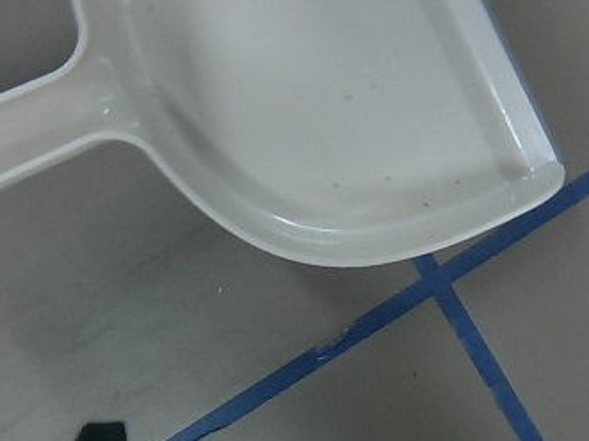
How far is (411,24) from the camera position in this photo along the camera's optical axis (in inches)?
15.14

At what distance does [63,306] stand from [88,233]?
0.035 metres

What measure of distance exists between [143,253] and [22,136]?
7.3 centimetres

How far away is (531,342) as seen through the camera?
0.389 m

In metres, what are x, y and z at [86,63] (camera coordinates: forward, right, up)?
(0.355, -0.088, 0.067)

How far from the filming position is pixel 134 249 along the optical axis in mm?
378

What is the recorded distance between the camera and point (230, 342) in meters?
0.379

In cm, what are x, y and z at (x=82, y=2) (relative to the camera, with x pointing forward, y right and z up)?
(36.0, -9.1, 9.3)

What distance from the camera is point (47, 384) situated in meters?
0.371

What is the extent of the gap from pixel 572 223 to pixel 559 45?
8.7 centimetres

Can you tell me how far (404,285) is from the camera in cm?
38.6

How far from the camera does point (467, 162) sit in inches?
15.11

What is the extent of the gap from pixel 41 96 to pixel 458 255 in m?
0.199

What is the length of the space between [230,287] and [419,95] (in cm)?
12.5

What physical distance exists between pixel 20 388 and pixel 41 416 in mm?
16

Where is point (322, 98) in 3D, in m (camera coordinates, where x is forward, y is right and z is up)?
(0.379, 0.013, 0.056)

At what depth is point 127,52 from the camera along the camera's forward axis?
368 millimetres

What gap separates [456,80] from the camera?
0.385 m
